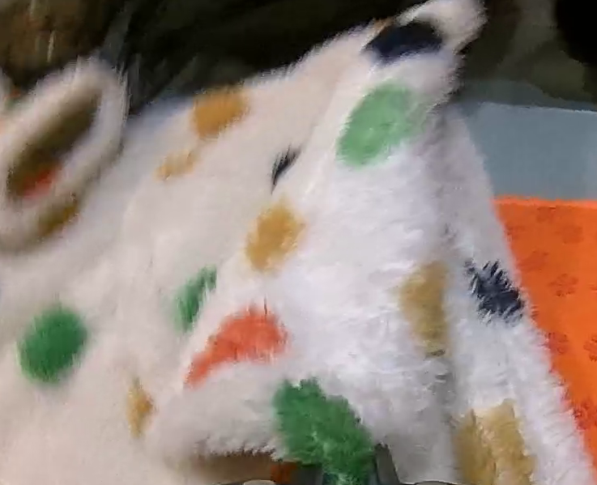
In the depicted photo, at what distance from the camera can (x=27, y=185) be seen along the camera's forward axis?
0.995ft

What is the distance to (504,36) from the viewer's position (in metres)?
0.37

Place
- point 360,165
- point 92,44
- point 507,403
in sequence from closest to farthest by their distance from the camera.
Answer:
point 507,403 < point 360,165 < point 92,44

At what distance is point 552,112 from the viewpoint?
0.31m

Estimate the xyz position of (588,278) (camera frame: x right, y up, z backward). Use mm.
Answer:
(120, -13, -231)

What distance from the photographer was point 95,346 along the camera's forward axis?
245 mm

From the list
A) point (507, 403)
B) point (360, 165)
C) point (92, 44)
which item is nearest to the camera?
point (507, 403)

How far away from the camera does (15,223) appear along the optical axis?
29.3cm

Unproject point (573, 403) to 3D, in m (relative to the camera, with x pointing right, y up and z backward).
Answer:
(0.100, -0.057, -0.198)

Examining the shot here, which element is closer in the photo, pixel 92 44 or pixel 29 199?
pixel 29 199

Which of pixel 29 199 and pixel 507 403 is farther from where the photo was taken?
pixel 29 199

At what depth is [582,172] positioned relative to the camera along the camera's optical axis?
0.899ft

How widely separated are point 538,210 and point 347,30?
0.14 meters

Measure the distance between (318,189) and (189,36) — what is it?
0.20 meters

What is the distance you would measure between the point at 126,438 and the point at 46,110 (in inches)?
7.42

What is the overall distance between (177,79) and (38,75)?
10.8 cm

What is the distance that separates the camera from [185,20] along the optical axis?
35.9 cm

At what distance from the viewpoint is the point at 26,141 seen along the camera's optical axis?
0.30 meters

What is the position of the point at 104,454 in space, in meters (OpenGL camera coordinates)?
(-0.076, -0.079, -0.213)

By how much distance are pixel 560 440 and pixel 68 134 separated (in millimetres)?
289

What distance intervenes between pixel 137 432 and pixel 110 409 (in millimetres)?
18

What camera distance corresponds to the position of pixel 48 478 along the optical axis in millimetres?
212
